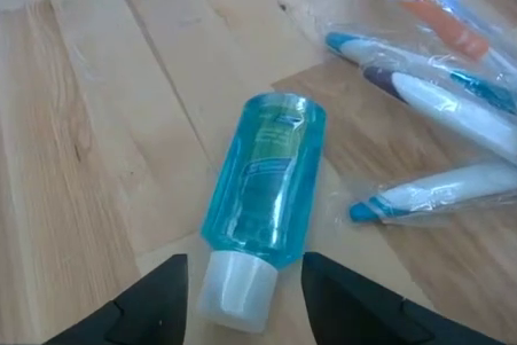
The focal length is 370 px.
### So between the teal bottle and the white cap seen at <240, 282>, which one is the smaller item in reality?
the white cap

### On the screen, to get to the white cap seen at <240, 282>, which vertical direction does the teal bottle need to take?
down

